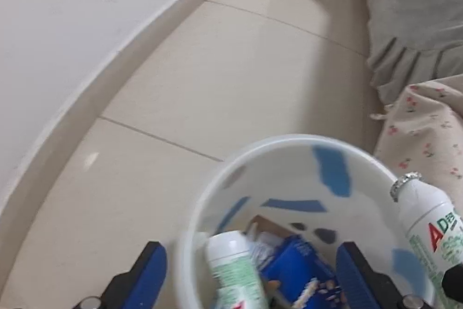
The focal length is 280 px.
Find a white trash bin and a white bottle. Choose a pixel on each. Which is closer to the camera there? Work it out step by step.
White trash bin: at (321, 186), depth ≈ 24.9 cm
White bottle: at (242, 296), depth ≈ 22.0 cm
Depths: 22.0 < 24.9
Closer to the camera: white bottle
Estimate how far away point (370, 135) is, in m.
0.659
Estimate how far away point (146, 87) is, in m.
0.595
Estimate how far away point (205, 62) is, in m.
0.669
